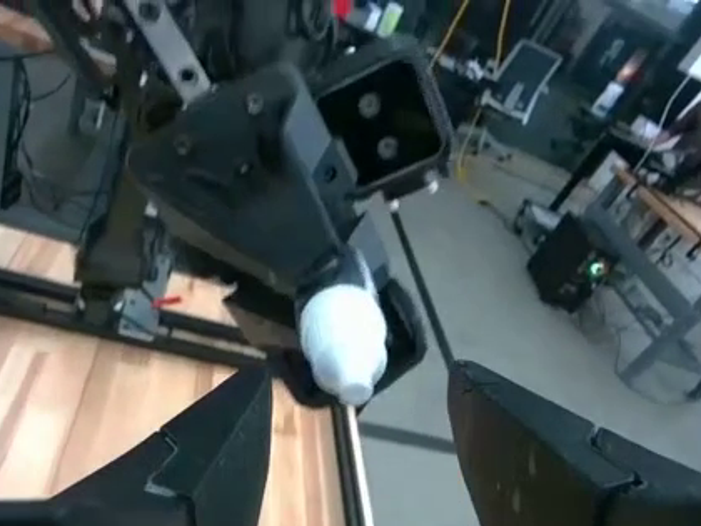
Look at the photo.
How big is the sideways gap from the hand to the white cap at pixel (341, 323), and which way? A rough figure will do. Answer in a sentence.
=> Centering the tool tip on the white cap at pixel (341, 323) calls for a sideways translation of 6 mm to the left.
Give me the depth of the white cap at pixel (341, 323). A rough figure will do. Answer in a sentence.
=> The white cap at pixel (341, 323) lies at roughly 107 mm from the camera.
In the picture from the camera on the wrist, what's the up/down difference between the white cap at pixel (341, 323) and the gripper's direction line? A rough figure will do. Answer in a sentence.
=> In the gripper's frame, the white cap at pixel (341, 323) sits relative to its pointing line, up or down, at 13 mm up.
